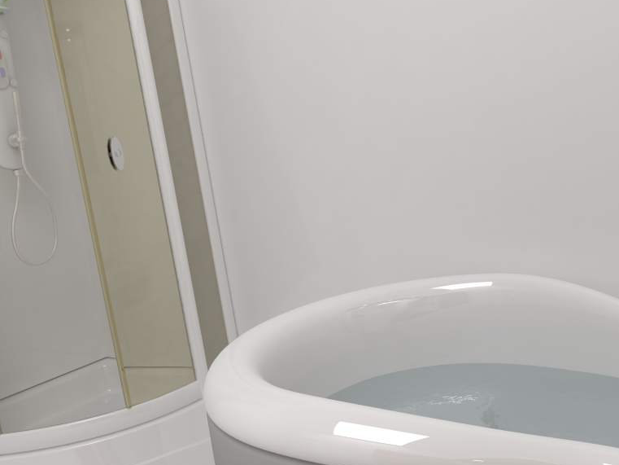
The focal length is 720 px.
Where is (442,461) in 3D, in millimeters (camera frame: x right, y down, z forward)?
(200, 344, 1076)

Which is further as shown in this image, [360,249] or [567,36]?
[360,249]

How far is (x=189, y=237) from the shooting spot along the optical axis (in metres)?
2.55

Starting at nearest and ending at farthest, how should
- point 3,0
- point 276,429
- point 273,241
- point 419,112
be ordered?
1. point 276,429
2. point 419,112
3. point 273,241
4. point 3,0

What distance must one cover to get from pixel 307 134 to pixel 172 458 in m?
1.16

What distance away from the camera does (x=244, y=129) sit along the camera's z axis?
8.27ft

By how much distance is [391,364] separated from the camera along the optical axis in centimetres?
193

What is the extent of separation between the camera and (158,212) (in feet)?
8.04

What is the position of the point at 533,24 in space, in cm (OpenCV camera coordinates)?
(57, -53, 182)

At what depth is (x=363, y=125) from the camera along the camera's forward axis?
221 centimetres

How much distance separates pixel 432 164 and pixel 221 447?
3.52 ft

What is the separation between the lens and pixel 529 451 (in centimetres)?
106

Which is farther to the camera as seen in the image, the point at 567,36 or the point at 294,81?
the point at 294,81

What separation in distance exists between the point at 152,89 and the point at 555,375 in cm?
155

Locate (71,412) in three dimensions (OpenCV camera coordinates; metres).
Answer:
(-0.98, 0.74, 3.04)

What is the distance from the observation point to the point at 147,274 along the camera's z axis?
2.42 meters

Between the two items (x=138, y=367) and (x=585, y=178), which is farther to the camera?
(x=138, y=367)

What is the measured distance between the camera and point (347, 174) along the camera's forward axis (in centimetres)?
228

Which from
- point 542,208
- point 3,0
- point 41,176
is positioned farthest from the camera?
point 41,176

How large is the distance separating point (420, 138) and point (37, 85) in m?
1.80

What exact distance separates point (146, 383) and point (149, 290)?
1.01 feet

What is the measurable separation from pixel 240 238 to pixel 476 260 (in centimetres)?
94

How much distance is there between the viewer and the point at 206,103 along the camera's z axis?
8.56 ft
